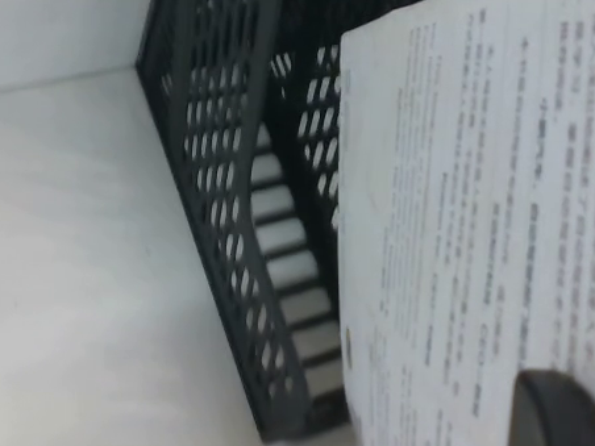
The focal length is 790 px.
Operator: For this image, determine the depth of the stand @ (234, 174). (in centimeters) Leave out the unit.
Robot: 43.0
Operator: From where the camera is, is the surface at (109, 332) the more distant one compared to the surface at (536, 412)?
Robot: Yes.
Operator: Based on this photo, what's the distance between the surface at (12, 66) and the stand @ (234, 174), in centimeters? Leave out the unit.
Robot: 18.3
